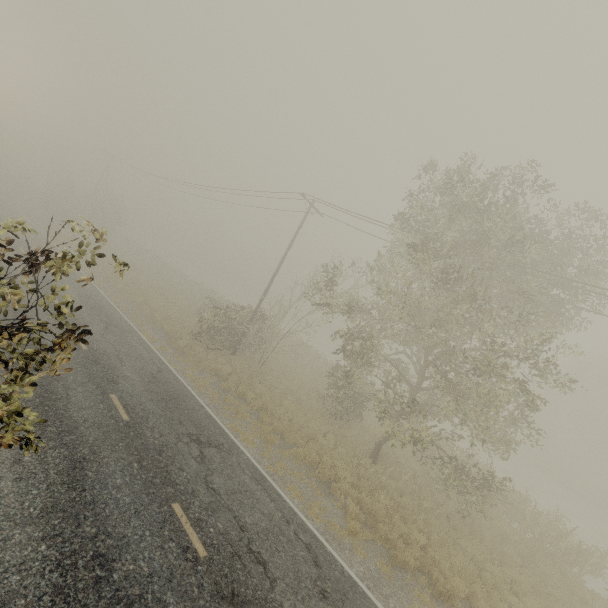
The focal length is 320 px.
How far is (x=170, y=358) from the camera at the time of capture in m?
17.1

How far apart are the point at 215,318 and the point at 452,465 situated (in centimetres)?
1579

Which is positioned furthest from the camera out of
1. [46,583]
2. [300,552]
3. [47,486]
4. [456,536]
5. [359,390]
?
[359,390]

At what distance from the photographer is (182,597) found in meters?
5.80

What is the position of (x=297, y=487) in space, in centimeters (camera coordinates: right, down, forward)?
(-22, 629, 1080)

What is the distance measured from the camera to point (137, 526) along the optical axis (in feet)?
22.1

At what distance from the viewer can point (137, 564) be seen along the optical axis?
19.7ft

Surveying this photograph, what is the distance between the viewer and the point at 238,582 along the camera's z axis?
21.5 ft

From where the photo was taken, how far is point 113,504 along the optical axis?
6996 mm

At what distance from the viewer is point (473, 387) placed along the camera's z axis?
10.9 meters

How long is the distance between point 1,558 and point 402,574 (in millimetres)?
9708

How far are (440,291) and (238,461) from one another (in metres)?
9.32

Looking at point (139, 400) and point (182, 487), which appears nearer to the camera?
point (182, 487)

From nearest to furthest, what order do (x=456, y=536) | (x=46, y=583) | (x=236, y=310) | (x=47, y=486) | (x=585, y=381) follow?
(x=46, y=583) → (x=47, y=486) → (x=456, y=536) → (x=236, y=310) → (x=585, y=381)

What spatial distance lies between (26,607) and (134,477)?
3.18 metres

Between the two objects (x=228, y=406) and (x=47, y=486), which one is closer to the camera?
(x=47, y=486)

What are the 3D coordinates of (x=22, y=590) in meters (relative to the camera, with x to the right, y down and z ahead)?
(-4.38, 4.48, 4.96)

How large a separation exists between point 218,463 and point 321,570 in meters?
4.14

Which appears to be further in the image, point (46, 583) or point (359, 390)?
point (359, 390)

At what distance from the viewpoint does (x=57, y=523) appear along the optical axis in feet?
20.1

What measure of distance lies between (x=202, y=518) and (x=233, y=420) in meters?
6.04

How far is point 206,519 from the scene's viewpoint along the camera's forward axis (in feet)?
25.3
